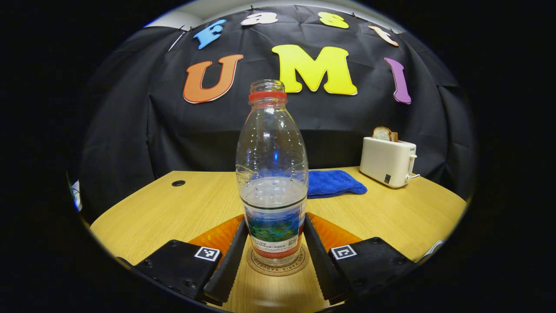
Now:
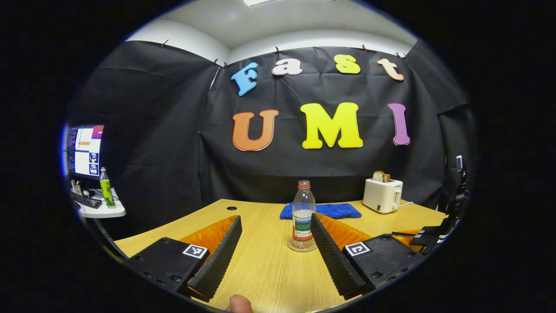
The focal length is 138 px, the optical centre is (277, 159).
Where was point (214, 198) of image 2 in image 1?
[167, 170]
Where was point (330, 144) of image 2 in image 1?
[313, 88]
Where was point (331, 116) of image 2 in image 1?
[313, 57]
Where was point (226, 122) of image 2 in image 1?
[178, 76]
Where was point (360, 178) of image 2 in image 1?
[355, 136]
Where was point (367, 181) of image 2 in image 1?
[367, 139]
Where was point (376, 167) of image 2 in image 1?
[375, 123]
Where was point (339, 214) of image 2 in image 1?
[335, 187]
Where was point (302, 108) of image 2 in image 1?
[274, 48]
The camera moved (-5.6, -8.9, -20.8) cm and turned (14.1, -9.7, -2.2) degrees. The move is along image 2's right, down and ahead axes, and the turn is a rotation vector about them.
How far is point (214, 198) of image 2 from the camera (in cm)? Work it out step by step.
Match in image 1: (167, 170)
Lens distortion: too large to triangulate
Estimated depth ≈ 81.6 cm
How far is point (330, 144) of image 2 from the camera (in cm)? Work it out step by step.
Match in image 1: (313, 88)
Lens distortion: too large to triangulate
Estimated depth ≈ 67.7 cm
